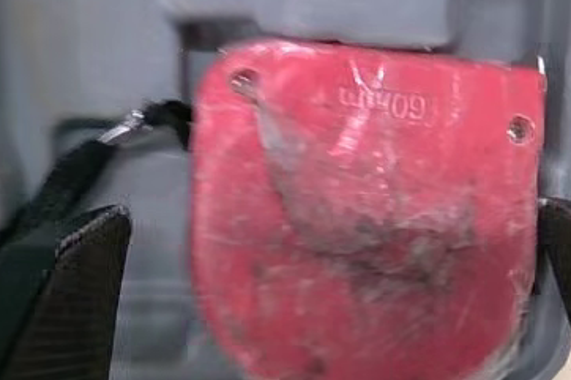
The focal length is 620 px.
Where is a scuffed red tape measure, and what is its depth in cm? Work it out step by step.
Position in the image: (365, 208)
Endpoints: (193, 219), (535, 237)
Apparent size = sqrt((535 - 193)^2 + (237 - 219)^2) = 342 px
True size: about 5.1 cm
Distance = focal length * true size / apparent size = 620 * 5.1 / 342 = 9.2 cm
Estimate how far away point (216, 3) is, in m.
0.104
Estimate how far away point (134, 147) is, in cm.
11.2
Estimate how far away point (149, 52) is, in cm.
10.7
